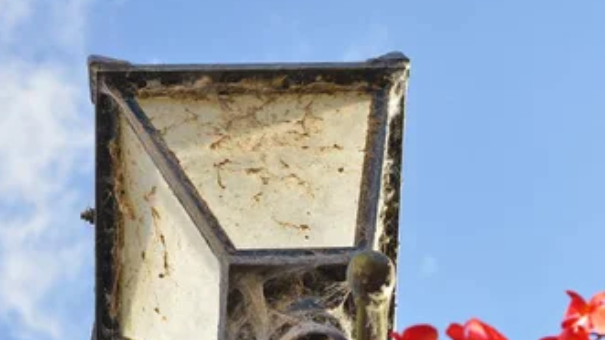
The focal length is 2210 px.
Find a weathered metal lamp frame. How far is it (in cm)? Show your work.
Position in the image: (233, 260)
Endpoints: (94, 333), (408, 66)
Size in pixels = √((408 - 94)² + (333 - 66)²) = 412 px
Actual size ≈ 55.4 cm
Depth = focal length · actual size / size in pixels = 2210 · 55.4 / 412 = 297.2 cm
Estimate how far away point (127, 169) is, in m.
3.022
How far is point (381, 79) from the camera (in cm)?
298.2
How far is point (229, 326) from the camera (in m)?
2.756
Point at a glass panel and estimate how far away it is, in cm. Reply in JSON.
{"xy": [163, 265], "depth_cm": 299.1}
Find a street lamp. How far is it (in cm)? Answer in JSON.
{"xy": [249, 220], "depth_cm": 283.2}
